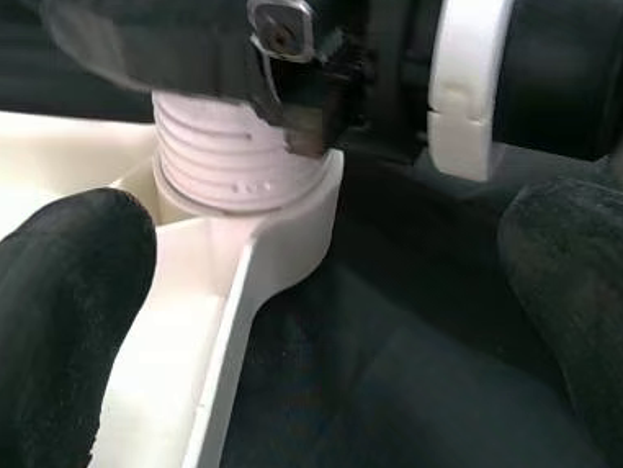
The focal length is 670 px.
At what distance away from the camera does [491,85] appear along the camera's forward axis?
0.112 meters

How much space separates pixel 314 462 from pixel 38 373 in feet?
0.385

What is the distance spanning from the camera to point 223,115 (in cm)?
15.2

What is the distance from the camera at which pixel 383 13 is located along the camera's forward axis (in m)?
0.116

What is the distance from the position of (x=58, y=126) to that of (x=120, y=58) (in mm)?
71

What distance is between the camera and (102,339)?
0.078m

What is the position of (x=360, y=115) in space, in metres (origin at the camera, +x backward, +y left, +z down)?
(-0.132, -0.010, -0.024)

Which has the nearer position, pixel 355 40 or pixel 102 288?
pixel 102 288

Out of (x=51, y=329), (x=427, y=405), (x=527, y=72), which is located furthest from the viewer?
(x=427, y=405)

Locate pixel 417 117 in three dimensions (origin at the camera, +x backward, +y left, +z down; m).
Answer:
(-0.127, -0.020, -0.022)

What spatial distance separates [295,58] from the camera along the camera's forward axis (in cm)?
11.3

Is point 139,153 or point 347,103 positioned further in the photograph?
point 139,153

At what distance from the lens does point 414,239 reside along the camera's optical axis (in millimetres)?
220

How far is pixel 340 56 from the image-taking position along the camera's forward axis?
12.1cm

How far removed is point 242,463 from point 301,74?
3.82 inches

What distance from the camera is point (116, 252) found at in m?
0.084

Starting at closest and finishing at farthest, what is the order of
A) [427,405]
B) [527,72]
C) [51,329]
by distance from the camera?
[51,329] → [527,72] → [427,405]

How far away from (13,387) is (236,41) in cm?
8.1

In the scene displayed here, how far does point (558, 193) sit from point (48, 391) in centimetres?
6.8

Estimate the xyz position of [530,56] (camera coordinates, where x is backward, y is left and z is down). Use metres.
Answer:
(-0.110, -0.036, -0.030)

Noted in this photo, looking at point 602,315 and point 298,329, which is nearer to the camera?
point 602,315

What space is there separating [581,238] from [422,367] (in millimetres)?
112

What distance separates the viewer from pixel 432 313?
0.200 meters
